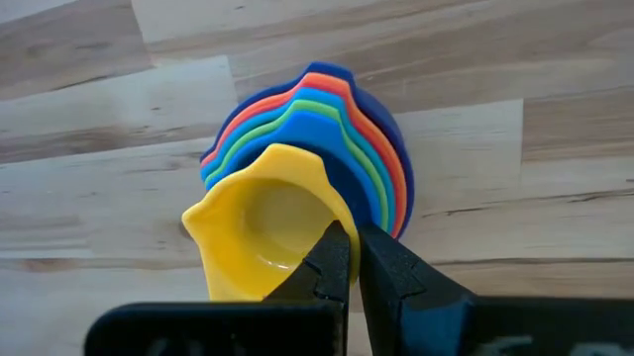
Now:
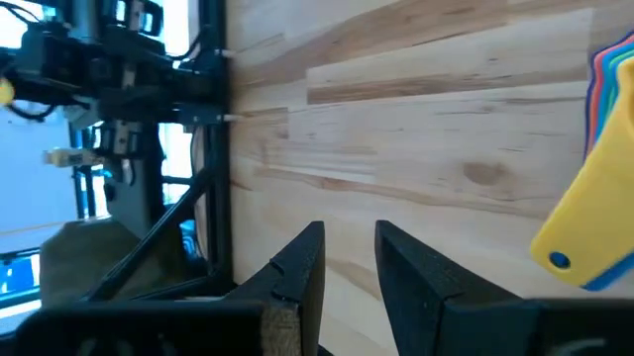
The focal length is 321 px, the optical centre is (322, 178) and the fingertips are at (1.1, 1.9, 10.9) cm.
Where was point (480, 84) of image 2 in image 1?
[155, 137]
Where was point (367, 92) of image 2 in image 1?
[28, 150]
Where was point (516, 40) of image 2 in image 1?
[170, 86]
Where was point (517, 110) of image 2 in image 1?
[199, 164]
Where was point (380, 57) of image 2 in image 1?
[22, 105]
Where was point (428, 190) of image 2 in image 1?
[154, 255]
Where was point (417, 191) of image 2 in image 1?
[144, 258]
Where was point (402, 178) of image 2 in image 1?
[122, 247]
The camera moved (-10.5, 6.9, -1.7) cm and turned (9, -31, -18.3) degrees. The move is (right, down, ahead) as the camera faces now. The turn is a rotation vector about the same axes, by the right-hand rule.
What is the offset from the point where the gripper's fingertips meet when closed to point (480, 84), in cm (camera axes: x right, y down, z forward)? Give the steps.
Match in image 1: (155, 137)
Lens distortion: small
With the camera's turn undone = (155, 137) rotated by (-9, 31, 18.3) degrees = (351, 171)
Disparity in x = 351 - 480 = -129 px
Pixels from centre = 351 - 322 = 29 px
Depth = (focal length * move right - pixels from centre * move ahead) / disparity = (321 * (-10.5) - 29 * (-1.7)) / (-129) = (-3370.5 - (-49.3)) / (-129) = -3321.2 / (-129) = 25.7 cm
Right of the camera ~ 12.8 cm
Down from the camera ~ -7.6 cm
Offset = (right, down, depth) - fingertips = (12.8, -7.6, 25.7) - (1.1, 1.9, 10.9) = (11.7, -9.5, 14.8) cm
Would closing now pinch that exact spot? no
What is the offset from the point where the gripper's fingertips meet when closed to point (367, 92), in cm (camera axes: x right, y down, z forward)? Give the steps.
Match in image 1: (28, 150)
Lens distortion: small
With the camera's turn undone = (28, 150) rotated by (-9, 31, 18.3) degrees = (266, 157)
Disparity in x = 266 - 367 = -101 px
Pixels from centre = 266 - 322 = -56 px
Depth = (focal length * move right - pixels from centre * move ahead) / disparity = (321 * (-10.5) - (-56) * (-1.7)) / (-101) = (-3370.5 - 95.2) / (-101) = -3465.7 / (-101) = 34.3 cm
Right of the camera = (x - centre x) * depth / focal length = (367 - 322) * 34.3 / 321 = 4.8 cm
Down from the camera = (y - centre y) * depth / focal length = (92 - 178) * 34.3 / 321 = -9.2 cm
Offset = (right, down, depth) - fingertips = (4.8, -9.2, 34.3) - (1.1, 1.9, 10.9) = (3.7, -11.1, 23.4) cm
Would closing now pinch that exact spot? no
